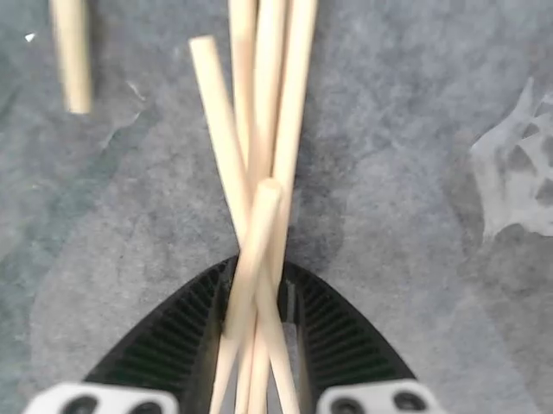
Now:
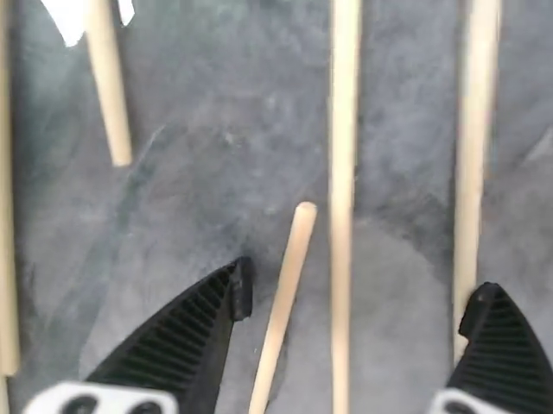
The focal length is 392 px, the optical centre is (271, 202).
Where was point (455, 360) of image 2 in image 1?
hidden
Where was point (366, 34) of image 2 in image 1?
out of view
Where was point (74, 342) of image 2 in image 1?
out of view
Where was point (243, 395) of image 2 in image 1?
hidden
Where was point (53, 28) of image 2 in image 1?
out of view
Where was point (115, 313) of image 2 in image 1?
[26, 269]
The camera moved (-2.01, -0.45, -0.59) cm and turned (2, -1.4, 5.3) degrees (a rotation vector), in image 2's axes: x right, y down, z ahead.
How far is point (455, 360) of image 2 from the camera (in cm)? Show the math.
Match in image 1: hidden, so can't triangulate
Depth by eye ≈ 13.8 cm
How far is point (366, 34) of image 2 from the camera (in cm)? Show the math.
Match in image 1: out of view, so can't triangulate
Depth by eye ≈ 8.8 cm
